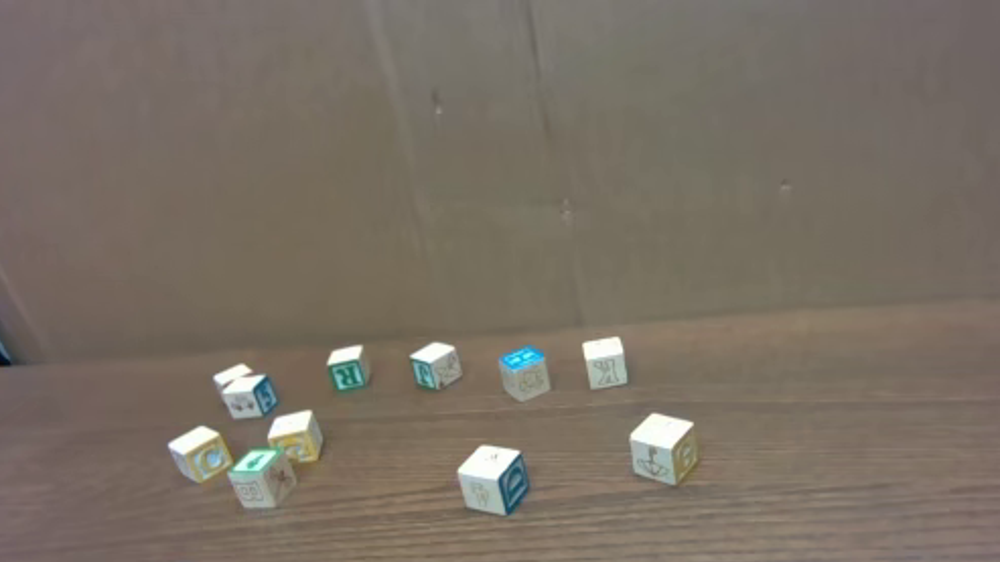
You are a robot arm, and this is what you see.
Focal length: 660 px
What width must the gripper clear to close on the white cube near 666,447 (centimeters)? Just the number.

4.0

I'd like the distance from the camera to the white cube near 666,447. Give it in centimeters. Just the number.

39.5

